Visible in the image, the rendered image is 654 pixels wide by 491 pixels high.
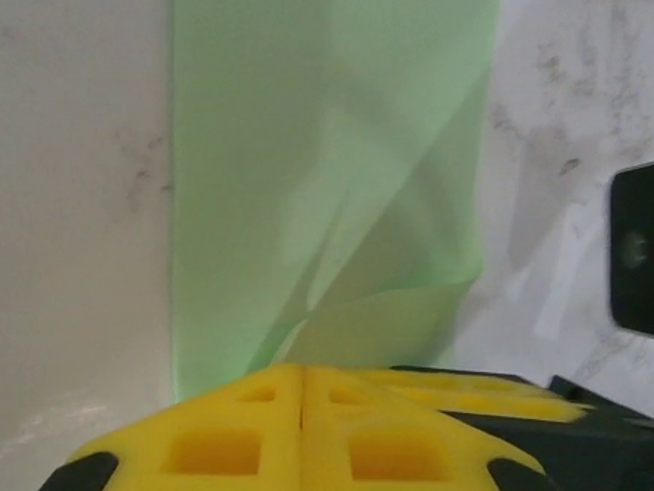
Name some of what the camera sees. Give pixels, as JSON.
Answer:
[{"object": "narrow band", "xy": [328, 87]}]

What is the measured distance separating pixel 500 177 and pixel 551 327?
3.61 inches

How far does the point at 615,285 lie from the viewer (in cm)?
15.3

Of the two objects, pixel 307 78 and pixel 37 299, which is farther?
pixel 307 78

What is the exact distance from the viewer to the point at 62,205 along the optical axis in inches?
3.26

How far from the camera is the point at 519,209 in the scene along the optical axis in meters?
0.191

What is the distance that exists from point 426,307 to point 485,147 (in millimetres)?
49

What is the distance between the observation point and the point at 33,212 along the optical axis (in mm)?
80

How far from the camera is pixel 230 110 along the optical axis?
0.327ft

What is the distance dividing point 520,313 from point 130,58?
0.172 metres

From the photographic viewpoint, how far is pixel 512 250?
194 millimetres

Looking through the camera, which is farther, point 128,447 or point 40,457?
point 40,457

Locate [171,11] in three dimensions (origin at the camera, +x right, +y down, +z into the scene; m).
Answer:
(-0.024, -0.037, 0.087)

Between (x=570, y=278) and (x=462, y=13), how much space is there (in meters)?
0.139

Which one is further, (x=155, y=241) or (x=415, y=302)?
(x=415, y=302)

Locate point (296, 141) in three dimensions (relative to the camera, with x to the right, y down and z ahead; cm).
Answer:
(-0.6, -2.0, 11.3)

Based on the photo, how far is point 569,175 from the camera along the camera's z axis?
213mm

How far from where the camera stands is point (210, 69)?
0.094m
